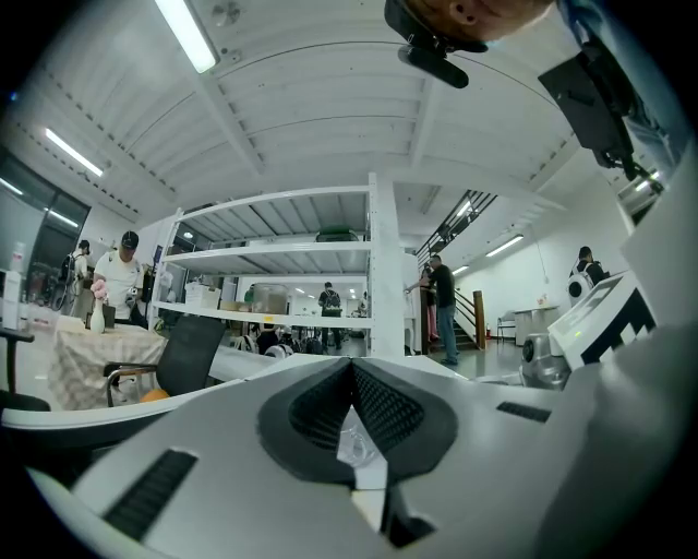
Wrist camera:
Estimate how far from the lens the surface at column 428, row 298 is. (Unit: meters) 3.27 m.
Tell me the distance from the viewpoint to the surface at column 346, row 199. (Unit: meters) 1.11 m.
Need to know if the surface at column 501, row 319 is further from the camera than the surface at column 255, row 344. Yes.
